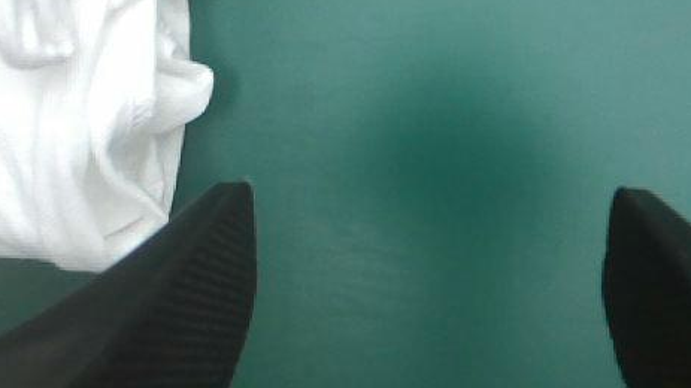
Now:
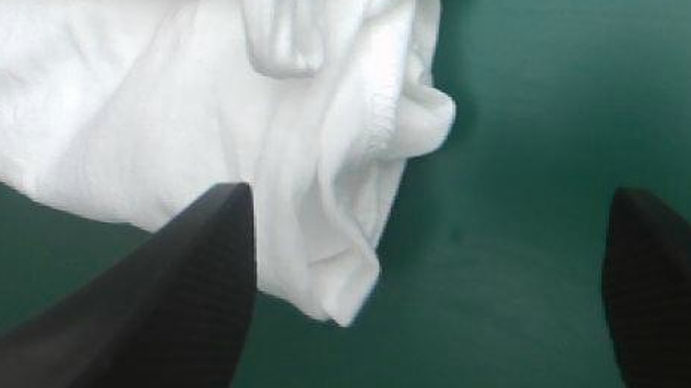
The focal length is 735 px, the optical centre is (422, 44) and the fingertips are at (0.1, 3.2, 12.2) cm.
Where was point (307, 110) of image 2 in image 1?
[69, 95]
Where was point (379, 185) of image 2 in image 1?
[162, 158]
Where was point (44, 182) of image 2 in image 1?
out of view
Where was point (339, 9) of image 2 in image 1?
[82, 5]
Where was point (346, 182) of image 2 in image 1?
[124, 154]
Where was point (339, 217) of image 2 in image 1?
[124, 186]
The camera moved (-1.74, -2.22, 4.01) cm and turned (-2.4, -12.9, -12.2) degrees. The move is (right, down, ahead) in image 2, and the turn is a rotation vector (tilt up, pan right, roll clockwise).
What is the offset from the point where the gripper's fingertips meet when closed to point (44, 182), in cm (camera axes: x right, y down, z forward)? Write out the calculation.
Match in image 1: out of view, so can't triangulate
Depth by eye: about 23.3 cm
Right of the camera: about -11.8 cm
Down from the camera: about 4.3 cm
From the fingertips = (right, down, depth) - fingertips = (-11.8, 4.3, 23.3) - (0.1, 3.2, 12.2) = (-11.9, 1.1, 11.1) cm
Between the fingers? no
